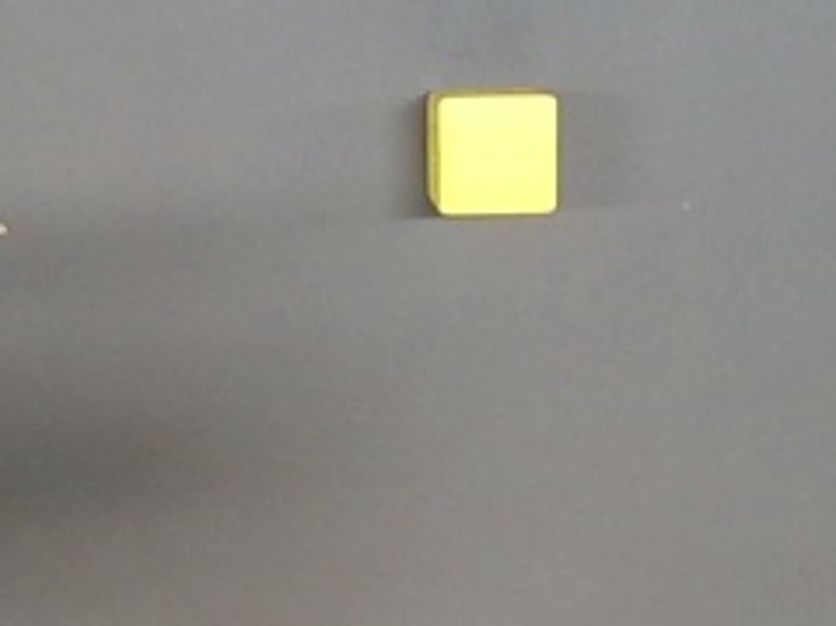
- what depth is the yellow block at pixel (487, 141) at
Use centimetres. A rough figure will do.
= 56
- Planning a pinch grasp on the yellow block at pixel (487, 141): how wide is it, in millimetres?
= 54
